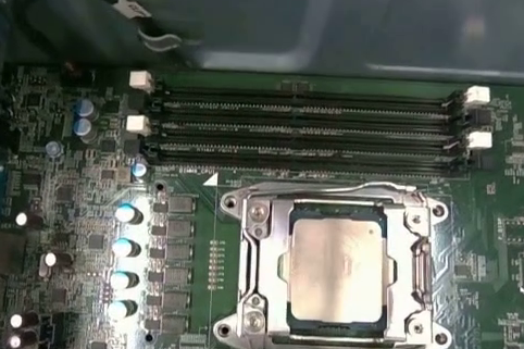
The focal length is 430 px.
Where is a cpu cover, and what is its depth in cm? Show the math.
Location: (259, 264)
Edges: (239, 276), (430, 274)
Span in pixels = sqrt((430 - 239)**2 + (276 - 274)**2) = 191 px
Real span ~ 8.2 cm
Depth = focal length * real span / span in pixels = 430 * 8.2 / 191 = 18.5 cm
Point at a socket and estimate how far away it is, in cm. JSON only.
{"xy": [344, 190], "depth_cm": 19.4}
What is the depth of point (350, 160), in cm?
19.6
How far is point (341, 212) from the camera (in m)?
0.192
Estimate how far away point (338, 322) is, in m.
0.179
